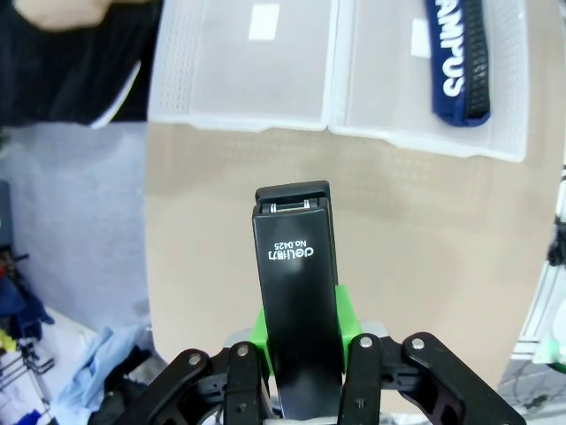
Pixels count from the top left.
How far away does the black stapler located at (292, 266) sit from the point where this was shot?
roughly 114 mm
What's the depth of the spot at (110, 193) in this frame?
roughly 1571 mm
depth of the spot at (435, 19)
roughly 304 mm
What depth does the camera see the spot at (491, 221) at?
roughly 355 mm
